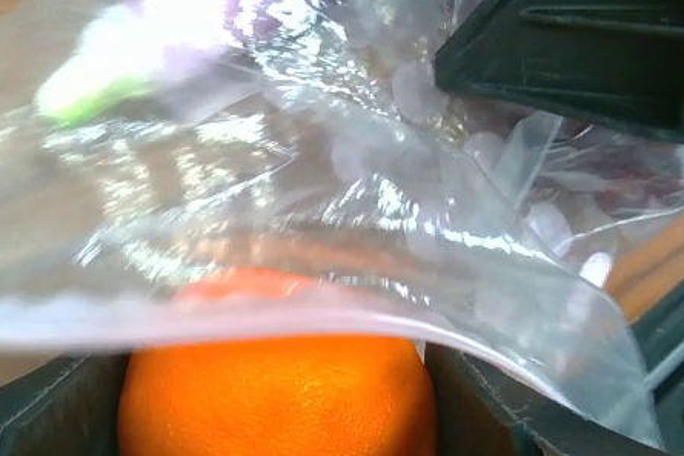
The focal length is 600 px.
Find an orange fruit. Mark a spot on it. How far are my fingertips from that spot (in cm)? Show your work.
Where the fingertips would meet: at (281, 343), depth ~ 14.8 cm
Orange fruit: at (295, 438), depth ~ 11.3 cm
Forward = object depth - fingertip depth = 11.3 - 14.8 = -3.5 cm
Right of the fingertips ~ 0.5 cm
Down from the fingertips ~ 1.2 cm
Total distance = sqrt(forward**2 + right**2 + down**2) = sqrt((-3.5)**2 + 0.5**2 + 1.2**2) = 3.7 cm
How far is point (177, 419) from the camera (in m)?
0.11
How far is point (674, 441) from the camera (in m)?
0.27
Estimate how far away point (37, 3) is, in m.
0.18
